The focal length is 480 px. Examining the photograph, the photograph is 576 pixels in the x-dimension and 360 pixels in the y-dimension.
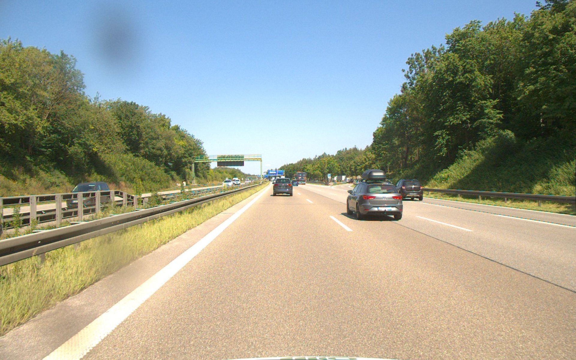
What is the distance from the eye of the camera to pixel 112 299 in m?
5.98

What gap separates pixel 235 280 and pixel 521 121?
55399mm

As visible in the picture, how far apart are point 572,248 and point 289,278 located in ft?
23.0

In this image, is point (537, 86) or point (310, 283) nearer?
point (310, 283)

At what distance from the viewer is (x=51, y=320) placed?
5.08 metres

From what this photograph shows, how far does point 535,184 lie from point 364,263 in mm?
28114

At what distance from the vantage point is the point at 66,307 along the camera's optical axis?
5.70 m

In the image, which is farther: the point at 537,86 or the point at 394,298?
the point at 537,86

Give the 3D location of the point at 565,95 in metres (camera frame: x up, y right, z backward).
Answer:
(5.46, 19.13, -33.96)

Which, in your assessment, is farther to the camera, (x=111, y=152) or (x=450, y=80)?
(x=111, y=152)

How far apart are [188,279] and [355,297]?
257 centimetres

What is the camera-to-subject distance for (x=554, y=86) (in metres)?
34.3

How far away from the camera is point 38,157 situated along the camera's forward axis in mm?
61691

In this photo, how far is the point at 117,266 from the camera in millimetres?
7902

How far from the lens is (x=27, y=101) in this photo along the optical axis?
183 ft

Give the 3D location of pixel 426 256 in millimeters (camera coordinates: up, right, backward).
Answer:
(-1496, 2642, -9572)

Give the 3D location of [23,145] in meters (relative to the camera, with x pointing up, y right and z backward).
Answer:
(3.67, -32.82, -58.98)

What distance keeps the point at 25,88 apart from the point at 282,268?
5398cm

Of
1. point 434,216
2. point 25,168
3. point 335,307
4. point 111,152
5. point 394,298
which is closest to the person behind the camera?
point 335,307

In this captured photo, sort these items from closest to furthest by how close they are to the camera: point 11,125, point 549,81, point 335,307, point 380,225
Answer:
point 335,307 → point 380,225 → point 549,81 → point 11,125

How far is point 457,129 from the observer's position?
63.3 metres

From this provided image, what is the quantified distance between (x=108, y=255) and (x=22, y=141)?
194ft

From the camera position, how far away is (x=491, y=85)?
201ft
